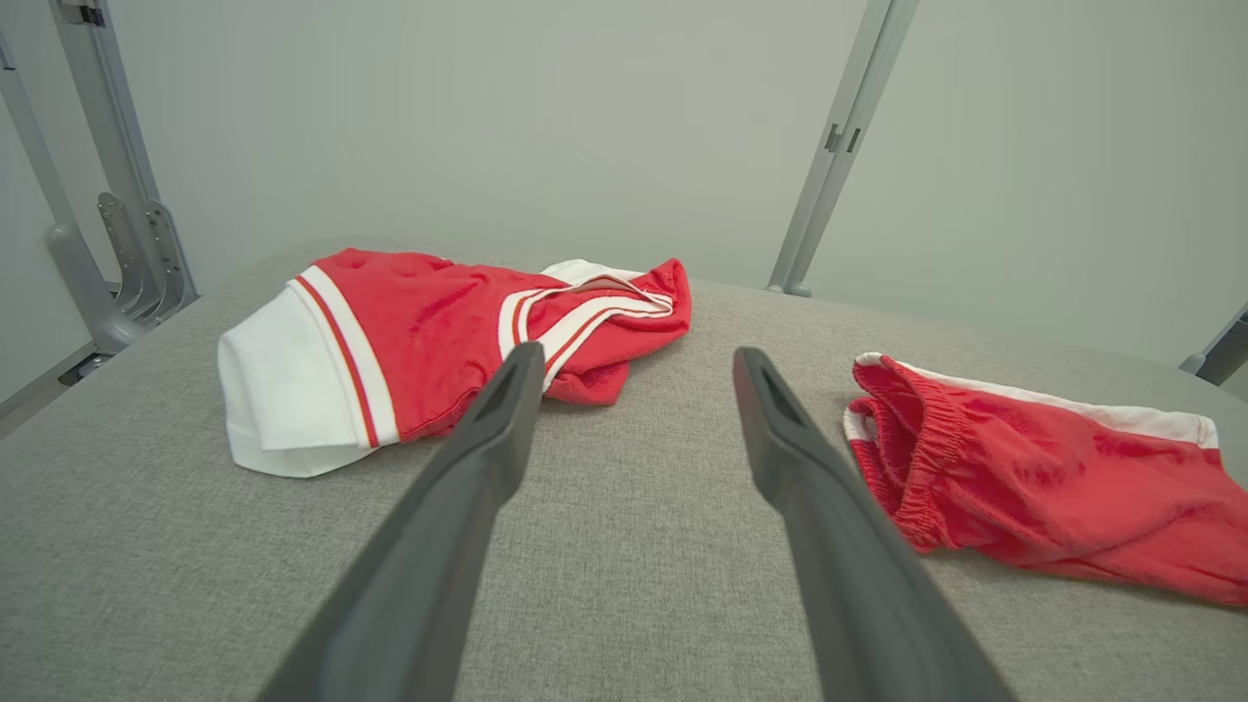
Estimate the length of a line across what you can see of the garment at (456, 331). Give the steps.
Actual size: about 28.9 cm
Edges: (223, 388), (685, 276)
Size in pixels = sqrt((685 - 223)^2 + (388 - 276)^2) = 475 px
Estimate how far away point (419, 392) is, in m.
0.22
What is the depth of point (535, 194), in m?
0.69
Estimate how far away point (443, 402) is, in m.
0.22
